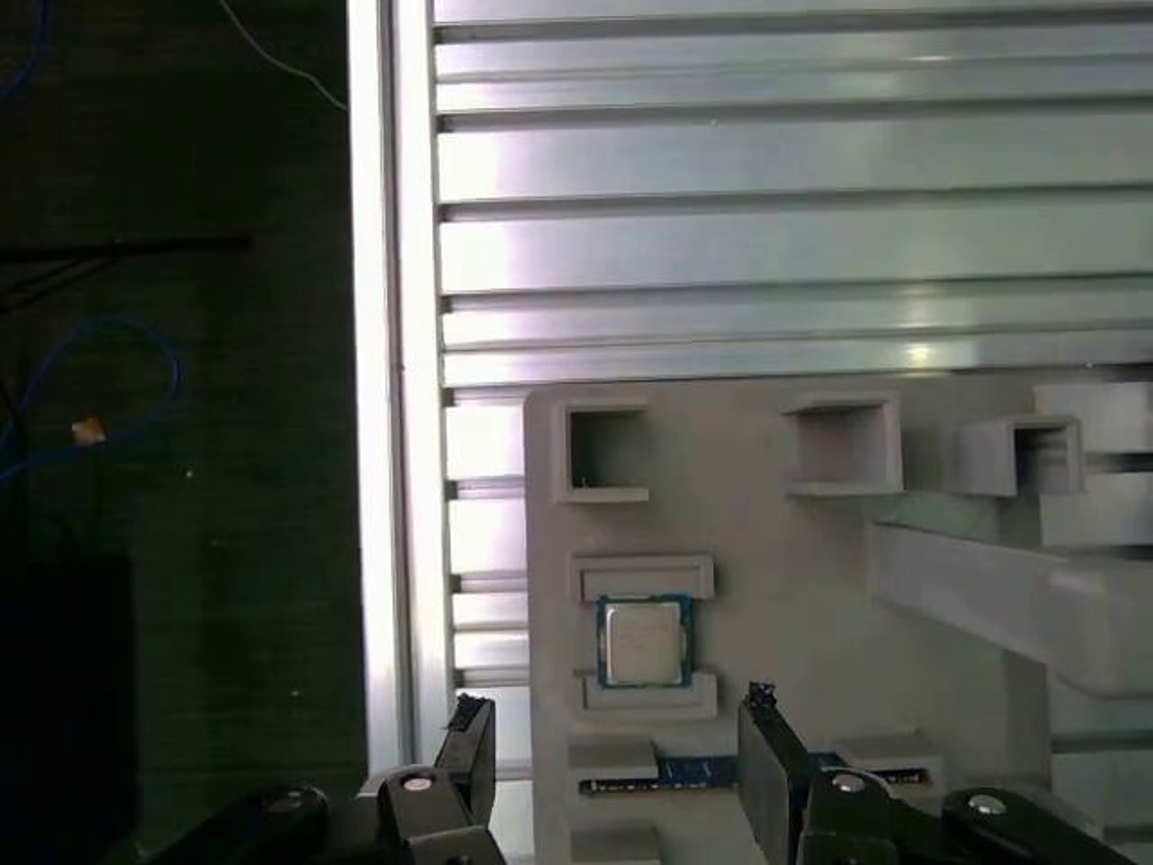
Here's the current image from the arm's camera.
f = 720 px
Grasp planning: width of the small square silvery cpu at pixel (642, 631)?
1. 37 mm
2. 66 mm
1
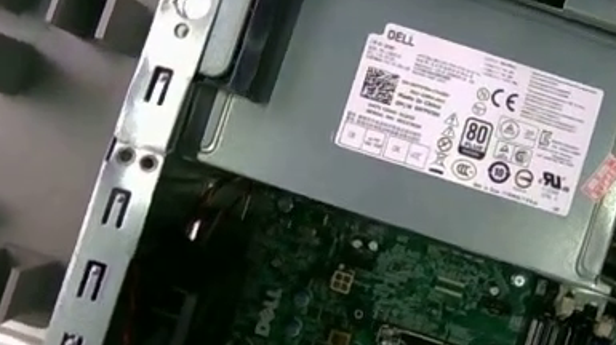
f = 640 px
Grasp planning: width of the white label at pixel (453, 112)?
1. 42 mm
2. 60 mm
1
